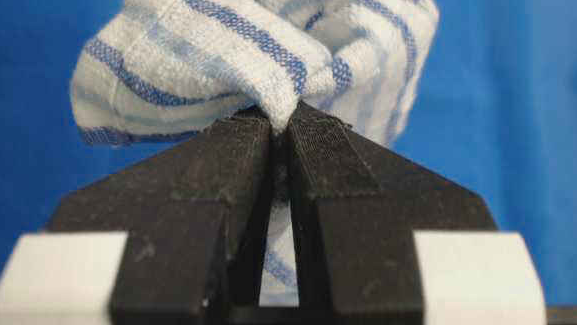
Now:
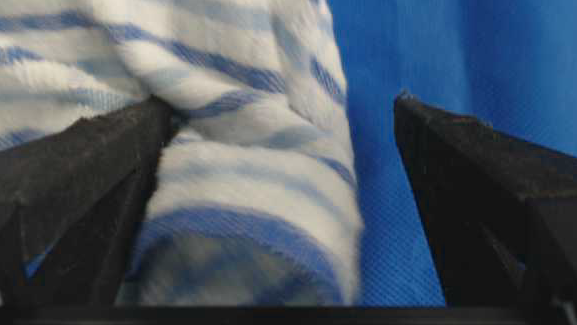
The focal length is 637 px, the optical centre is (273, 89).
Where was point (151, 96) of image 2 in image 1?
moved
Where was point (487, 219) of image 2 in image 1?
on the gripper
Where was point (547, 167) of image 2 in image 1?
on the gripper
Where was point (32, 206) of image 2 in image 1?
on the gripper
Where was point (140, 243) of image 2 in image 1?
moved
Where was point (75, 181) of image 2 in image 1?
on the gripper
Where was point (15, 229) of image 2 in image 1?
on the gripper
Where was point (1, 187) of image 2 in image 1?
on the gripper
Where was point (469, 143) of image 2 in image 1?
on the gripper
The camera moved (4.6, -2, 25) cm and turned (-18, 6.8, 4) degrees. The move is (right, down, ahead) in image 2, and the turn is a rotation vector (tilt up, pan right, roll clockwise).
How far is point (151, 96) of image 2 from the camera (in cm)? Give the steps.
Same point in image 1: it moved, so can't triangulate
Estimated depth ≈ 15.5 cm
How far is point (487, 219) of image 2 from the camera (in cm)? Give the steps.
Same point in image 1: it moves with the camera, so can't triangulate
Estimated depth ≈ 10.6 cm
